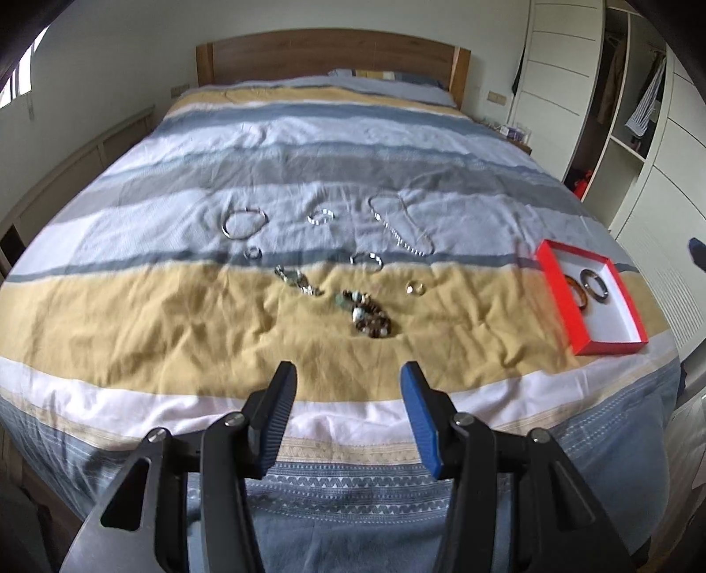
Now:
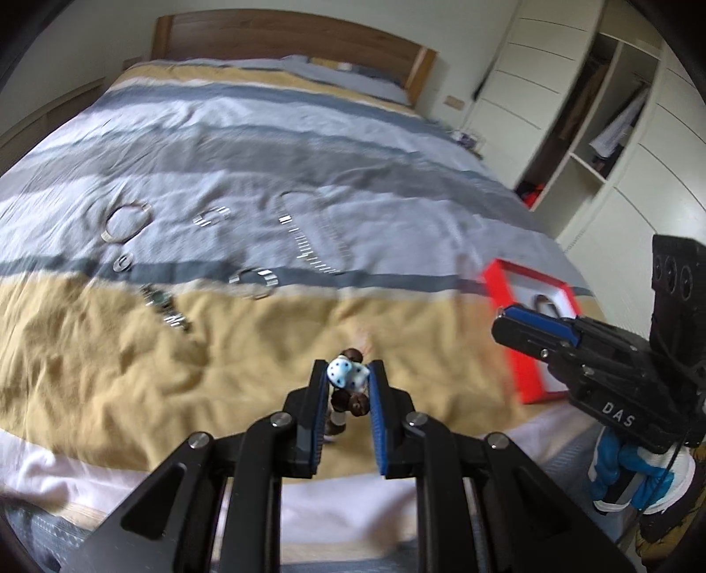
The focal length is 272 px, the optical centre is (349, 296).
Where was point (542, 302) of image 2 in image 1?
[589, 275]
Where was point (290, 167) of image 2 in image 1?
[370, 176]
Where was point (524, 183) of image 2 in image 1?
[573, 171]
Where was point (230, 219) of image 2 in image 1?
[336, 218]
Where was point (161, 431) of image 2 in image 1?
[311, 362]
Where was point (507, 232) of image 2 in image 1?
[555, 218]
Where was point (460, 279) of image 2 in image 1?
[517, 257]
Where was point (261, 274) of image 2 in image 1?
[371, 256]
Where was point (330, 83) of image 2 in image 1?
[379, 93]
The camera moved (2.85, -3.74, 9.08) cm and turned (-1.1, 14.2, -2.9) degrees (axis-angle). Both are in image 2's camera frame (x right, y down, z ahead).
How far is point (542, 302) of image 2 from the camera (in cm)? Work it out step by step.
Match in image 1: (589, 275)
Lens distortion: too large to triangulate
Depth by eye ~ 38.1 cm
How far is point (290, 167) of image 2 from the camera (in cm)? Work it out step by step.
Match in image 1: (370, 176)
Lens distortion: too large to triangulate
Depth by eye ~ 40.0 cm
